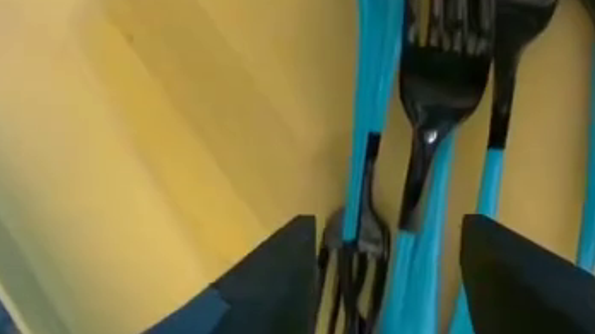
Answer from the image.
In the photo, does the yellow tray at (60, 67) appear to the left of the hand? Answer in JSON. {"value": true}
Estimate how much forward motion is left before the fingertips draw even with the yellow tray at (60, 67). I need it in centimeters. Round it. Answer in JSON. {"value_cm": 8}
